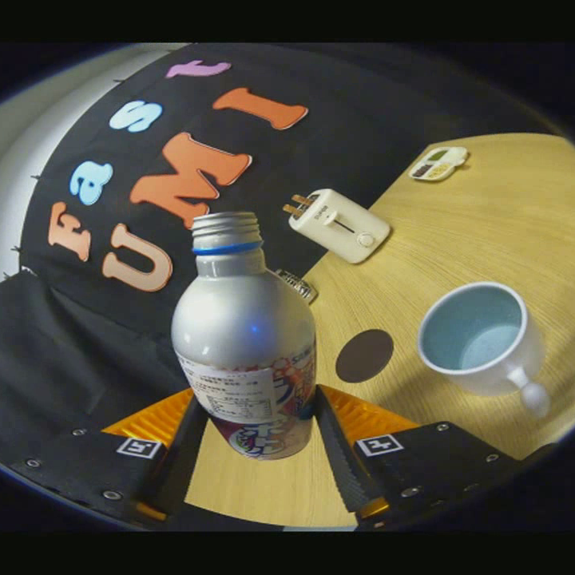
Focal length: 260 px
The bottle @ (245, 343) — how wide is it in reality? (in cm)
6.1 cm
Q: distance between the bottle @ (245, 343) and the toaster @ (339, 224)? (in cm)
40.0 cm
